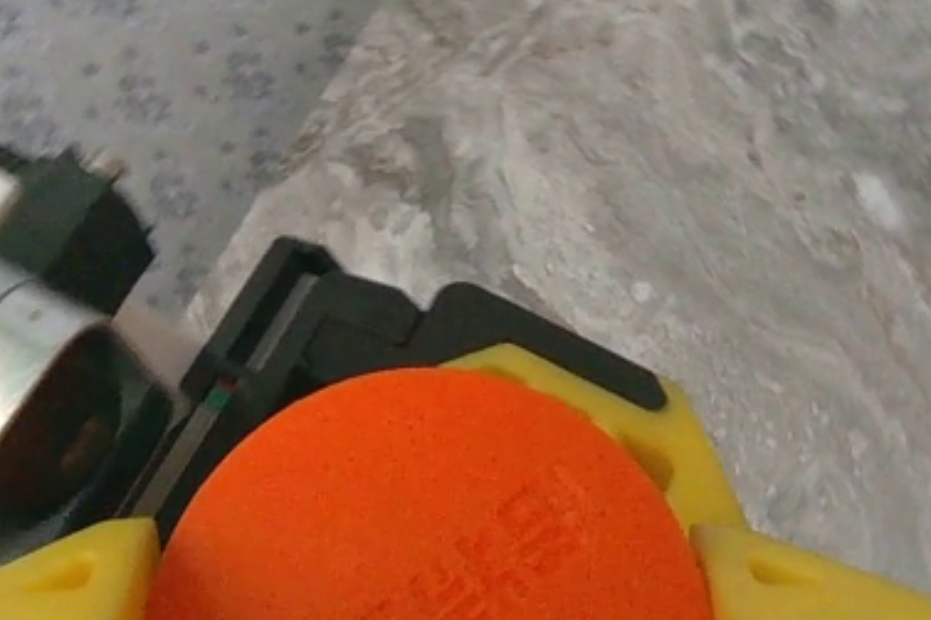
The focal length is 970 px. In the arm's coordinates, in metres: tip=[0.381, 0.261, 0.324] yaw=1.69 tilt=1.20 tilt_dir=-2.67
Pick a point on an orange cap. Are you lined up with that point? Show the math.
Orange cap: at (433, 596)
Where the gripper would land, going straight down: (421, 581)
Offset right in the image ≈ 0.012 m
Offset up in the image ≈ -0.007 m
Image right, in the arm's axes = (cos(yaw), sin(yaw)) = (cos(1.69), sin(1.69)) = (-0.119, 0.993)
Image up, in the arm's axes = (-sin(yaw), cos(yaw)) = (-0.993, -0.119)
Move = offset right · image right + offset up · image up = 0.012 · (-0.119, 0.993) + (-0.007) · (-0.993, -0.119) = (0.006, 0.013) m
Goal = tip + move = (0.381, 0.261) + (0.006, 0.013) = (0.387, 0.274) m
Distance to move = √(0.006² + 0.013²) = 0.014 m
Lined up (within 0.02 m)? 0.014 < 0.02, so yes
